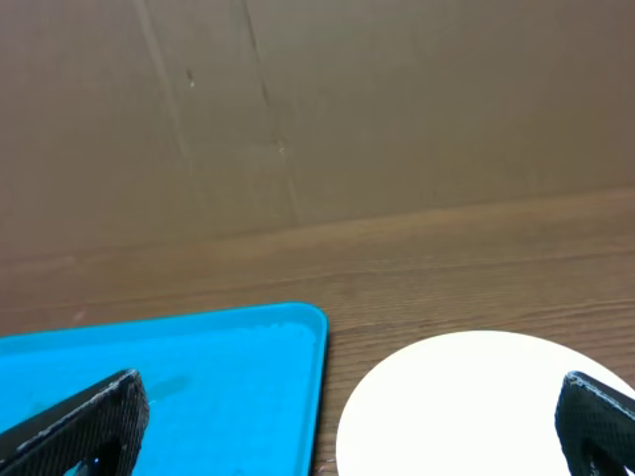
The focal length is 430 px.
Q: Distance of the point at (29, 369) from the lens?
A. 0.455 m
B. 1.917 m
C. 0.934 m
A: A.
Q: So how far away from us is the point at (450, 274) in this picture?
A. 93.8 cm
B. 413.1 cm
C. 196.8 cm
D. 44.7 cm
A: D.
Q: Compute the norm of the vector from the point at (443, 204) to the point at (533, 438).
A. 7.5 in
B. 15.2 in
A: B.
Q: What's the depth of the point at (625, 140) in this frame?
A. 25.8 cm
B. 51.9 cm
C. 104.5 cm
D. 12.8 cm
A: B.
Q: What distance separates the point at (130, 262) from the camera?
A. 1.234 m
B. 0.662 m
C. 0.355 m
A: B.
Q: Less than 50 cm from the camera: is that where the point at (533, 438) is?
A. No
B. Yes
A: B.
